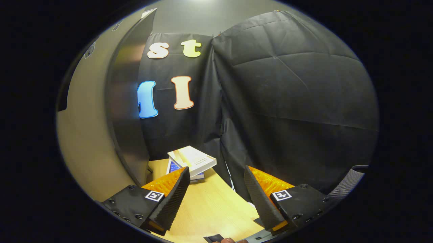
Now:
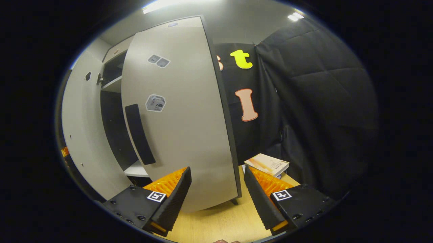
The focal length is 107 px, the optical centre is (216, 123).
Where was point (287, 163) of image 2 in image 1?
[212, 159]
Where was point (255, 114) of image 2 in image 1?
[191, 103]
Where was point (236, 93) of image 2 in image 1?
[172, 79]
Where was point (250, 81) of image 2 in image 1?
[193, 69]
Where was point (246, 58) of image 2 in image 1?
[196, 47]
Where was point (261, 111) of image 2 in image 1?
[200, 101]
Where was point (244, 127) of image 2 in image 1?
[176, 115]
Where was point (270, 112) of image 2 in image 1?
[209, 102]
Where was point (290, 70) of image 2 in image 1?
[235, 58]
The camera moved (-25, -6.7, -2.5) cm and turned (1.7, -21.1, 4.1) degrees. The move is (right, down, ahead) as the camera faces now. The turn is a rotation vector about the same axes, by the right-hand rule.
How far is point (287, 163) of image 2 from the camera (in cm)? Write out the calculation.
In image 1: (212, 159)
Lens distortion: too large to triangulate
Depth ≈ 54.1 cm
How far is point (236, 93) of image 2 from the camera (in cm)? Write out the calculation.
In image 1: (172, 79)
Lens distortion: too large to triangulate
Depth ≈ 85.0 cm
